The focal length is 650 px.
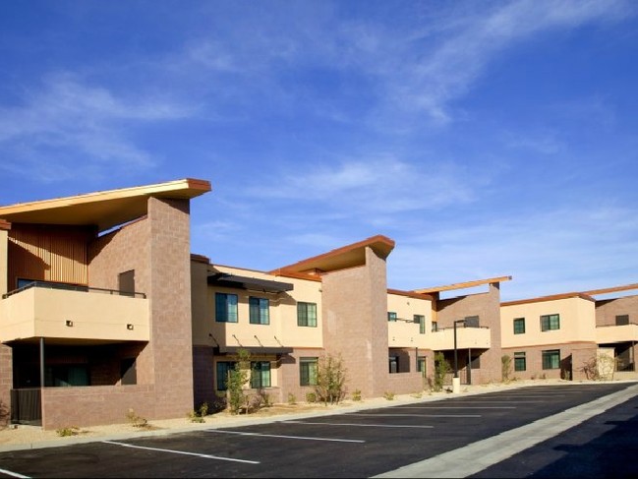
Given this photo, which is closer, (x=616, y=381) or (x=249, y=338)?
(x=249, y=338)

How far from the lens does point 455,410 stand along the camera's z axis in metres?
27.2

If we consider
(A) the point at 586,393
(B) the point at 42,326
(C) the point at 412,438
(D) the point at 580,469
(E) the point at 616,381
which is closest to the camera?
(D) the point at 580,469

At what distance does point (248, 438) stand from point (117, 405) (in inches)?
256

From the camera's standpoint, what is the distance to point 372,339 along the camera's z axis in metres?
35.7

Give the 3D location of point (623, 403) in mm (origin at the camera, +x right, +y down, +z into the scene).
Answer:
(12760, 6877, 27306)

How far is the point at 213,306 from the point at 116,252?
5.69m

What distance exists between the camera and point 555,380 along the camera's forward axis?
53201 mm

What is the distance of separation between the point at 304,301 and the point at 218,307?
663 centimetres

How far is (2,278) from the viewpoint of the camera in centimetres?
2402

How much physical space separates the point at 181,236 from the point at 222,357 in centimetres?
750

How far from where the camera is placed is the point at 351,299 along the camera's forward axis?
36.8 meters

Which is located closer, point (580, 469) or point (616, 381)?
point (580, 469)

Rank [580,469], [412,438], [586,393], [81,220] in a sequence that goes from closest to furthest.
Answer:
[580,469] → [412,438] → [81,220] → [586,393]

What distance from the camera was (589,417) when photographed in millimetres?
21928

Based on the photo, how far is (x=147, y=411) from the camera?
24.4m

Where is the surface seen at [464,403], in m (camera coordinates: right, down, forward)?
(6.98, 7.88, 31.30)

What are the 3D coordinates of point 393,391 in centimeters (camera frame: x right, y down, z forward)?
(428, 874, 3738)

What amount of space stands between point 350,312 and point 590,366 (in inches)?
1009

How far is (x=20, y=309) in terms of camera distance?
22929 mm

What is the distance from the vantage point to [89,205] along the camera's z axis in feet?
86.3

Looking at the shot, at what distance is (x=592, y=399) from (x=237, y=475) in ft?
73.9

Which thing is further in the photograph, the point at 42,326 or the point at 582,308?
the point at 582,308
